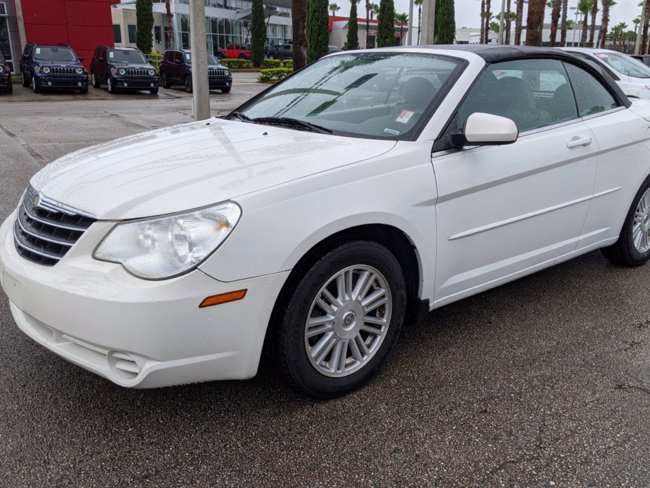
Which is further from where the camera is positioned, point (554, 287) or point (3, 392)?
point (554, 287)

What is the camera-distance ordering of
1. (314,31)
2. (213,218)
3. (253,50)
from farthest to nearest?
(253,50) > (314,31) > (213,218)

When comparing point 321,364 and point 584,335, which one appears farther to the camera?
point 584,335

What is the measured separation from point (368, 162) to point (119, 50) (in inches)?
918

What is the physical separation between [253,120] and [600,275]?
9.17 feet

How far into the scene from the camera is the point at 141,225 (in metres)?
2.46

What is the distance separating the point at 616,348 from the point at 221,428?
2.22 m

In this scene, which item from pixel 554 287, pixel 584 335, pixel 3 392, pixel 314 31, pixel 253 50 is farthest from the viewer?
pixel 253 50

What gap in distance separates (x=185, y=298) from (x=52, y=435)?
0.91 meters

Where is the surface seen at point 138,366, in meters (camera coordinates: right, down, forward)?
(-0.72, 0.47, 2.45)

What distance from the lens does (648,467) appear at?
245 cm

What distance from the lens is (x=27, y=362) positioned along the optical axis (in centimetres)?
327

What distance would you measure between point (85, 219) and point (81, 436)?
0.91 metres

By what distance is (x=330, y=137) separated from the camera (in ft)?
10.6

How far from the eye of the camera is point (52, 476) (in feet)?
7.90

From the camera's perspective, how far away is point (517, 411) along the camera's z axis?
2853mm

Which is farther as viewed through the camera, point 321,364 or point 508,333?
point 508,333

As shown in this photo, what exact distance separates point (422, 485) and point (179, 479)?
92cm

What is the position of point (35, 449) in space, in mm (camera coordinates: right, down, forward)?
(-1160, 824, 2565)

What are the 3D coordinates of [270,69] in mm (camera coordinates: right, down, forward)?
(-2824, -9040, 32796)

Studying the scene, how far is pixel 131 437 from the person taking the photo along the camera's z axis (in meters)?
2.67

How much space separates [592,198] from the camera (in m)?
3.97

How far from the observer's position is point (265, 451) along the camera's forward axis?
8.46 ft
